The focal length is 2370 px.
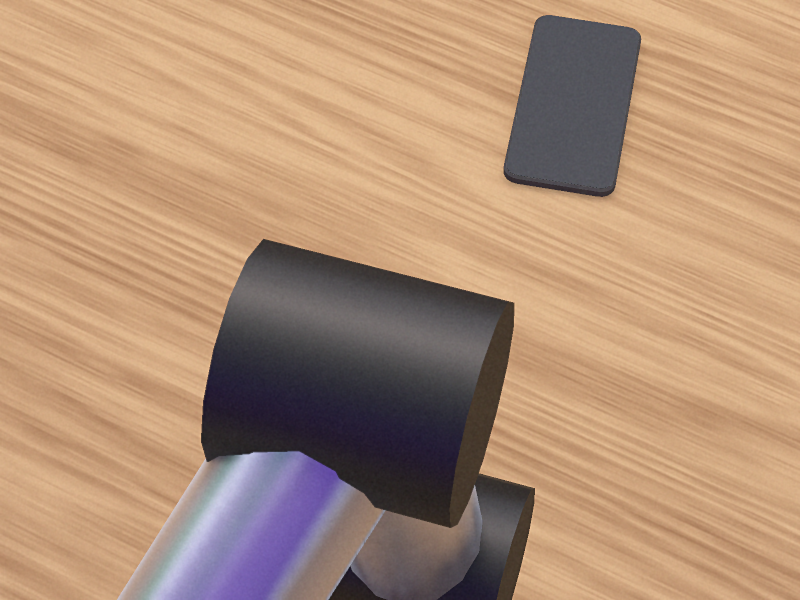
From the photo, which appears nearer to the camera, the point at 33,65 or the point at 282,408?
the point at 282,408

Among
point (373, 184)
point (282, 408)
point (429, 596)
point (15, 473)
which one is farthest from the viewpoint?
point (373, 184)

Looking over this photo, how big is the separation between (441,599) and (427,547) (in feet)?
0.380

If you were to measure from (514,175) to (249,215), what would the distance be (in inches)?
7.20

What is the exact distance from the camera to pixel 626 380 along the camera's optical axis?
5.002 ft

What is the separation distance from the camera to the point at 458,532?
1.122 metres

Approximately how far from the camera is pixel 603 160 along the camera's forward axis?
5.349 feet

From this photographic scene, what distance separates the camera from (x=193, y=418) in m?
1.497

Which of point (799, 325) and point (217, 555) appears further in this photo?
point (799, 325)

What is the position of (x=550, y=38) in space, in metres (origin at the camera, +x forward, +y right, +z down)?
(1.702, 0.108, -0.188)

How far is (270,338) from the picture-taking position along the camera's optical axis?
0.915 m

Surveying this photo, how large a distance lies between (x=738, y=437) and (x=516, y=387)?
5.67 inches

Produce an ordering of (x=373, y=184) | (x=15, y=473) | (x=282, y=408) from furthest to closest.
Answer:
(x=373, y=184)
(x=15, y=473)
(x=282, y=408)

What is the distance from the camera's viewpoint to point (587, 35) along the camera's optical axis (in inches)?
67.10

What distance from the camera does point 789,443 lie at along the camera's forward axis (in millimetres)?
1498

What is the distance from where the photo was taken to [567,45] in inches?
66.84

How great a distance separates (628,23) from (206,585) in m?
0.887

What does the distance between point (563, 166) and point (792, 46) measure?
8.42 inches

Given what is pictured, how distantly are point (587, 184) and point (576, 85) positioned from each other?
9.2 cm

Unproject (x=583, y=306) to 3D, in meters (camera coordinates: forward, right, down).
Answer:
(1.561, 0.121, 0.004)

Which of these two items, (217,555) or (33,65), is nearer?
(217,555)

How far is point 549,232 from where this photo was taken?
1600 mm

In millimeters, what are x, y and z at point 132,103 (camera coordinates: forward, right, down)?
(1663, -188, -138)
